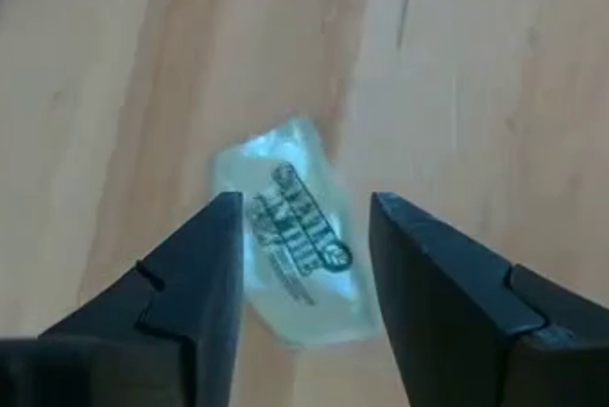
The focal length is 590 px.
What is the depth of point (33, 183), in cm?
18.9
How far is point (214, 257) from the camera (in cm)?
7.7
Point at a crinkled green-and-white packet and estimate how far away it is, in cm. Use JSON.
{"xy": [305, 271], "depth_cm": 14.4}
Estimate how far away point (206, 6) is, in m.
0.184
